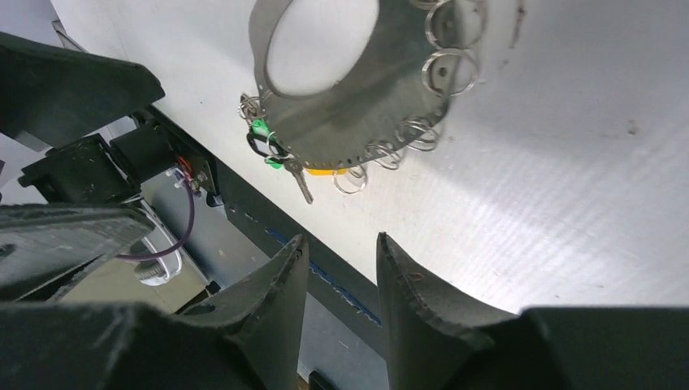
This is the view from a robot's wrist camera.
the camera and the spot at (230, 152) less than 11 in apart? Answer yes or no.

No

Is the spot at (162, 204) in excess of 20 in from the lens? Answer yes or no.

Yes

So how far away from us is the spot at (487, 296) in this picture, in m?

0.221

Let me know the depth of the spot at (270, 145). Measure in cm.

28.9

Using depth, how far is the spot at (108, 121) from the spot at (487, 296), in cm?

22.8

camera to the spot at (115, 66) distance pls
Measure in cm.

13.9

